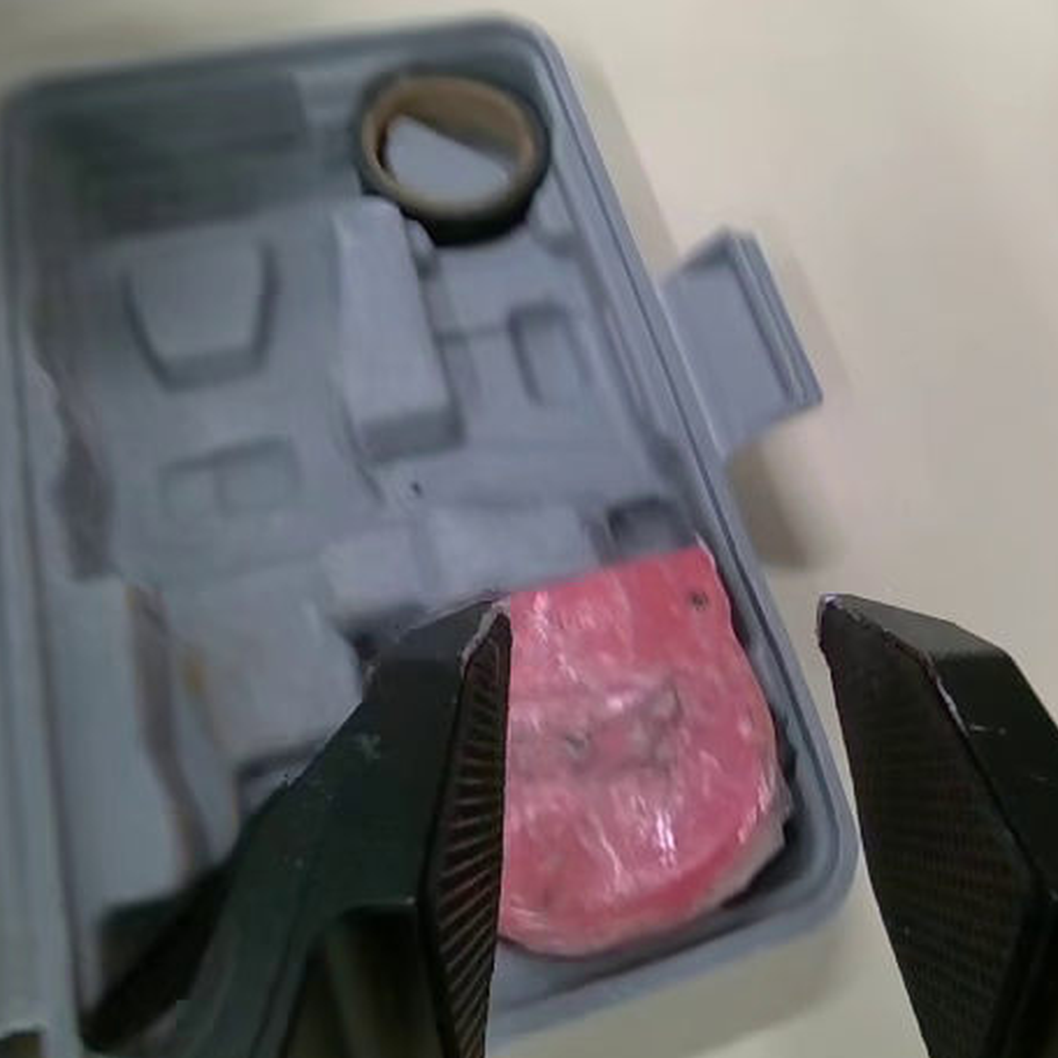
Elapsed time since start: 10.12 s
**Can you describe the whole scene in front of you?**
I'm looking down at a grey moulded plastic case lying on a pale, cream-coloured surface. A dark ring with a brown inner core sits in one corner, and a shiny pinkish-red object with a rounded edge lies in another. The two dark jaws of my gripper reach in from the bottom of the view.

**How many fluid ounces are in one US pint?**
There are 16 US fluid ounces in one US pint.

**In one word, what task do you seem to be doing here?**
Grasping

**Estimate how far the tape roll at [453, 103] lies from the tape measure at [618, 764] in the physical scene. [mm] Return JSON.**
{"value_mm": 150}

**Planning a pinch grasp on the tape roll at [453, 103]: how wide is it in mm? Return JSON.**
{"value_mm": 39}

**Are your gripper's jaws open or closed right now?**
My gripper's jaws are open, with a gap between them.

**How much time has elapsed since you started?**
10.12 seconds have elapsed since the start.

